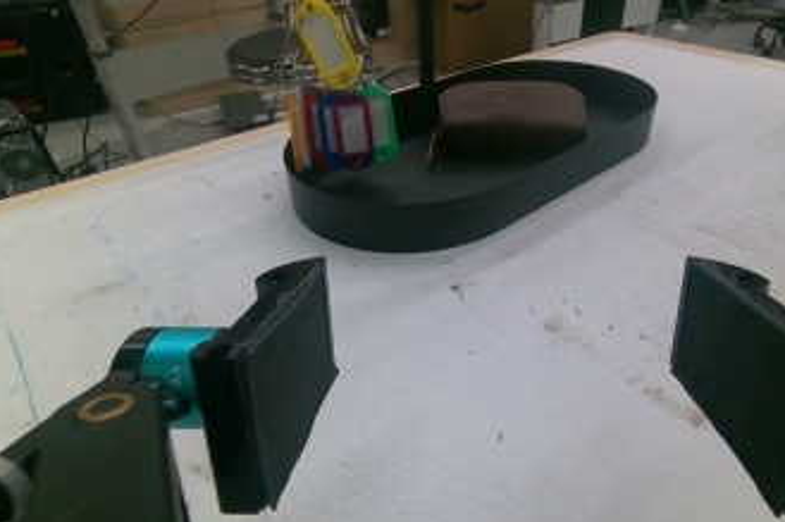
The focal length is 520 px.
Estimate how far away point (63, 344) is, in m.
0.224
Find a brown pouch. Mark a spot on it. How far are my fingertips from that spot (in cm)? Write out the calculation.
Where the fingertips would meet: pixel (505, 314), depth: about 11.2 cm
Brown pouch: pixel (516, 117), depth: about 35.4 cm
Ahead = object depth - fingertip depth = 35.4 - 11.2 = 24.2 cm
Right of the fingertips: about 3.1 cm
Down from the fingertips: about -12.0 cm
Distance = sqrt(ahead^2 + right^2 + down^2) = sqrt(24.2^2 + 3.1^2 + (-12.0)^2) = 27.2 cm
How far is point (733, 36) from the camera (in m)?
3.048
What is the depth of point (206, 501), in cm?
16.6
